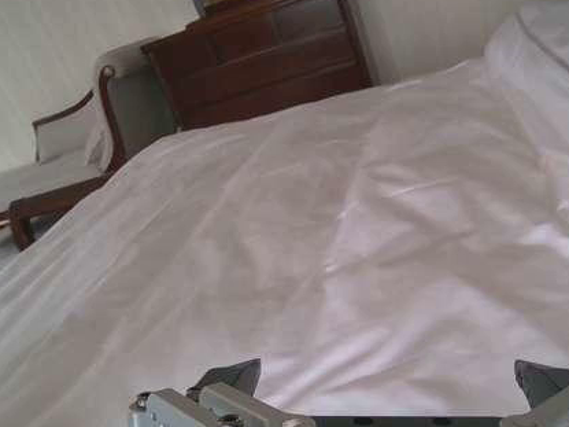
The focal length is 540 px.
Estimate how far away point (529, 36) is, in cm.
107.9
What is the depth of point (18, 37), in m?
3.380
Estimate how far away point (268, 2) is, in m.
2.769
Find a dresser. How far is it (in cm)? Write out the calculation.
Position in the image: (270, 51)
Edge pixels: (160, 78), (355, 28)
Apparent size = √((355 - 160)² + (78 - 28)²) = 201 px
Physical size ≈ 112.1 cm
Depth = focal length × physical size / apparent size = 540 × 112.1 / 201 = 301.2 cm
